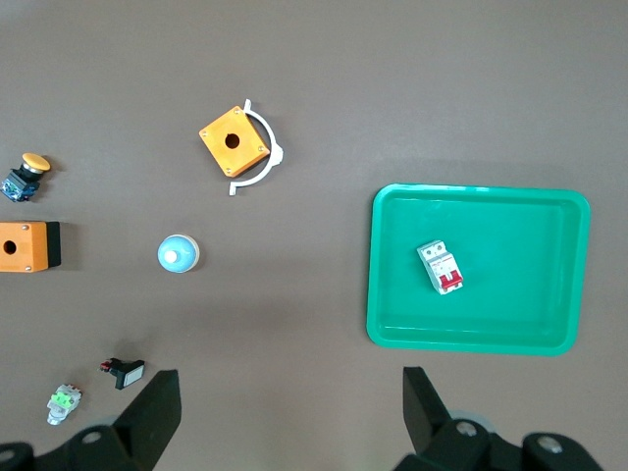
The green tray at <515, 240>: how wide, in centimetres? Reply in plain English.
It's about 32.8 centimeters across.
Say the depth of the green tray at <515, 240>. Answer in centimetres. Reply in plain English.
The camera is 60.9 centimeters from the green tray at <515, 240>.
